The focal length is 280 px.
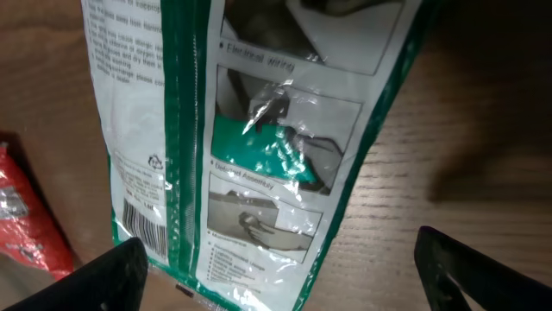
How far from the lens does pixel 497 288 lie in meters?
0.061

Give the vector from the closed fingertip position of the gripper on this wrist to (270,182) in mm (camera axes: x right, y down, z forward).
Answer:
(-1, -24, 15)

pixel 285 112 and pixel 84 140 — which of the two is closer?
pixel 285 112

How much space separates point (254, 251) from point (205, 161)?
0.052m

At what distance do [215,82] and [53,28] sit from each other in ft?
0.365

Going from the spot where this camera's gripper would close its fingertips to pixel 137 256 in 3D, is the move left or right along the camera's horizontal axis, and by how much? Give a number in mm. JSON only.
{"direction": "left", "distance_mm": 45}

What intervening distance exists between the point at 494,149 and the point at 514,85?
0.021m

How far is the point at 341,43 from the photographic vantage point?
0.256 feet

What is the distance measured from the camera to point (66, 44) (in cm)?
14.5

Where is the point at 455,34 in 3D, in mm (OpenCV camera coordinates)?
(52, -34, 79)

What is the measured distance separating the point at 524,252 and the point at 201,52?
0.135m

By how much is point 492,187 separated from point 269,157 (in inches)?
3.03

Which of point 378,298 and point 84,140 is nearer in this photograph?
point 378,298

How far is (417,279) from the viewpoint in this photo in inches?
4.89

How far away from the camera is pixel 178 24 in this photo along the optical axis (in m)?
0.094

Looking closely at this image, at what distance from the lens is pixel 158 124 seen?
0.401 feet

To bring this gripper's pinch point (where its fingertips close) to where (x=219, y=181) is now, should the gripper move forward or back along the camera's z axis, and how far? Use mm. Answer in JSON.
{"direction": "forward", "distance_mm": 26}

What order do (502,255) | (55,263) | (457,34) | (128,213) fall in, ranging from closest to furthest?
1. (457,34)
2. (502,255)
3. (128,213)
4. (55,263)

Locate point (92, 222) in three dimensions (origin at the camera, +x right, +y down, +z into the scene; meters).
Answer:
(-0.149, 0.056, 0.229)

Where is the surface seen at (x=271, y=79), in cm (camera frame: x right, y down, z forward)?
(-0.1, -2.4, 8.9)

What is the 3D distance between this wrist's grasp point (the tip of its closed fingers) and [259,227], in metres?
0.033

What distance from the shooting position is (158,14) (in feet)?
0.318

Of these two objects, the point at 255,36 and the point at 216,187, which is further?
the point at 216,187

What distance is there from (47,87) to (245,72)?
0.491 feet

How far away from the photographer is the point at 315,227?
0.115m

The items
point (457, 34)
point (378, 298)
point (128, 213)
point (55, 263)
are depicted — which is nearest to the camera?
point (457, 34)

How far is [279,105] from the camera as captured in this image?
0.092m
